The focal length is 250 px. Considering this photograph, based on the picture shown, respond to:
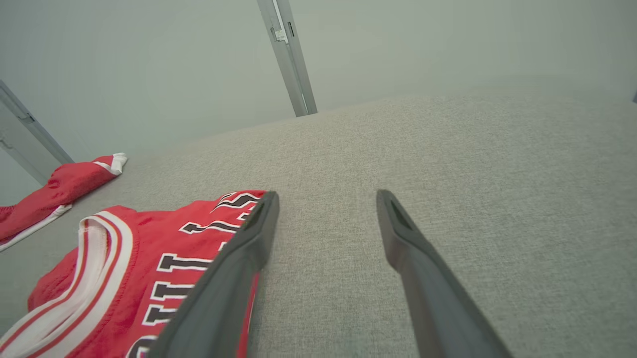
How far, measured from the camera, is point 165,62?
26.62 inches

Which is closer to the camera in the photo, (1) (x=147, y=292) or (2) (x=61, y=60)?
(1) (x=147, y=292)

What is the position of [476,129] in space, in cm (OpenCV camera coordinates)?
(18.4, -5.7, 28.3)

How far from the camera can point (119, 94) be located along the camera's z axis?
74.2 centimetres

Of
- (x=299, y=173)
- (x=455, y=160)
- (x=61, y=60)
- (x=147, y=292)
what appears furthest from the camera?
(x=61, y=60)

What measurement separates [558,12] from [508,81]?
1.233 ft

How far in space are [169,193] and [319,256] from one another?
0.247 metres

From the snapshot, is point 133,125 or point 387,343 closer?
point 387,343

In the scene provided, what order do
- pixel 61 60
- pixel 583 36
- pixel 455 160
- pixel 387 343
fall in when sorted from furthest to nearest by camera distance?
pixel 61 60
pixel 583 36
pixel 455 160
pixel 387 343

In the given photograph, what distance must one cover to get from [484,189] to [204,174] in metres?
0.338

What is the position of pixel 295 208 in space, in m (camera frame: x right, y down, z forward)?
(-0.023, 0.031, 0.247)

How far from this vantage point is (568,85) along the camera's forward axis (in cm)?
32.7

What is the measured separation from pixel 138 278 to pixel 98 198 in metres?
0.295

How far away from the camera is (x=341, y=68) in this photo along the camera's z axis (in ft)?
2.189

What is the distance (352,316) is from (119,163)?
527 mm

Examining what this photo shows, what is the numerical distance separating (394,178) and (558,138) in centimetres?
17.4

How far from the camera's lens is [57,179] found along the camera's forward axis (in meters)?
0.396

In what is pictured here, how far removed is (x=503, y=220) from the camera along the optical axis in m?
0.186

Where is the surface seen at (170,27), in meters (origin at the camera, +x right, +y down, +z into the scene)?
(-0.383, -0.392, 0.619)

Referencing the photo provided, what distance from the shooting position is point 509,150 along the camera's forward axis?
0.242 metres

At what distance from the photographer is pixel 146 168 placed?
42.6cm

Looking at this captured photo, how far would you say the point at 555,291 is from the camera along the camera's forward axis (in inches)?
5.68

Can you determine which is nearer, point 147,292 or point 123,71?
point 147,292
